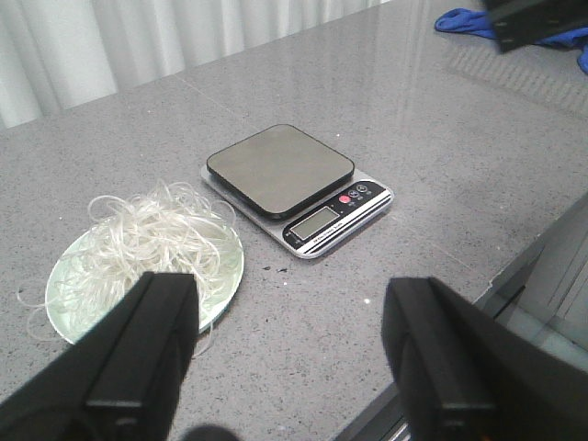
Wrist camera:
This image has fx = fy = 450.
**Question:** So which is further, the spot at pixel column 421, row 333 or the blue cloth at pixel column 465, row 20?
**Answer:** The blue cloth at pixel column 465, row 20

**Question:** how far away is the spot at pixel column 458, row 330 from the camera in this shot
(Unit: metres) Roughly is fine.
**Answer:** Approx. 0.09 m

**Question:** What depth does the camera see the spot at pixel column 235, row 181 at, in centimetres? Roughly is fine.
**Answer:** Approx. 51 cm

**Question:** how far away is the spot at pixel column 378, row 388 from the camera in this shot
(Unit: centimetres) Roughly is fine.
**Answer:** Approx. 36 cm

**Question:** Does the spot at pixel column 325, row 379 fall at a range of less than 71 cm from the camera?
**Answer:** Yes

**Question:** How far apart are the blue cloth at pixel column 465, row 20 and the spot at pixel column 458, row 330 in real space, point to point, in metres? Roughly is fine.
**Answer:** Approx. 0.98 m

